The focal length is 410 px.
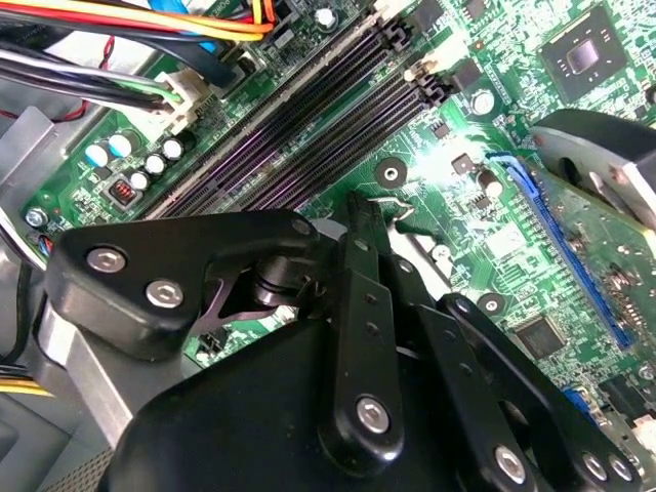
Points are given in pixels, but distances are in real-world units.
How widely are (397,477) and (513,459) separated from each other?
21 millimetres

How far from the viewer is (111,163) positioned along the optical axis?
0.15 meters

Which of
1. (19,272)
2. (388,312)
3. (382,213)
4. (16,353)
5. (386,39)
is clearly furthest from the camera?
(16,353)

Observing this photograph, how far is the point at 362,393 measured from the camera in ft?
0.22

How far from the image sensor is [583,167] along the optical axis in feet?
0.33

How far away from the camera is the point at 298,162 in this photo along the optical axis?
14.6 cm

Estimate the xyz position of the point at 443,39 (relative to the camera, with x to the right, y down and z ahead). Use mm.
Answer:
(38, -66, 131)

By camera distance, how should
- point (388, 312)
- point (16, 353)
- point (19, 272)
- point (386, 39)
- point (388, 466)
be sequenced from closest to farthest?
1. point (388, 466)
2. point (388, 312)
3. point (386, 39)
4. point (19, 272)
5. point (16, 353)

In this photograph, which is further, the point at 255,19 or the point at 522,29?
the point at 522,29

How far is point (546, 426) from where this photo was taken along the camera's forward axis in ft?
0.29

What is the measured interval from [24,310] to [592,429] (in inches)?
9.01

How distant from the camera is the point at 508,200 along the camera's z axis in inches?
6.13

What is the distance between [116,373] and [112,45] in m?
0.11

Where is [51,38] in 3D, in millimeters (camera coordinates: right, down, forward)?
(-65, -49, 95)

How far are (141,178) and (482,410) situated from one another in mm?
127

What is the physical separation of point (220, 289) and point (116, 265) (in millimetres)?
29

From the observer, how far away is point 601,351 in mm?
187

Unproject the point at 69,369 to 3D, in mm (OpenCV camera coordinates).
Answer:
(-48, 23, 75)

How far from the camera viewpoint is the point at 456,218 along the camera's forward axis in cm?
15.9

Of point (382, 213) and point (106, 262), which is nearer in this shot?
point (106, 262)

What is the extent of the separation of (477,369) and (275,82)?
0.357ft

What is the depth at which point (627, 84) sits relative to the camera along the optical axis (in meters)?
0.14

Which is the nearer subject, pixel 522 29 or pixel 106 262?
pixel 106 262
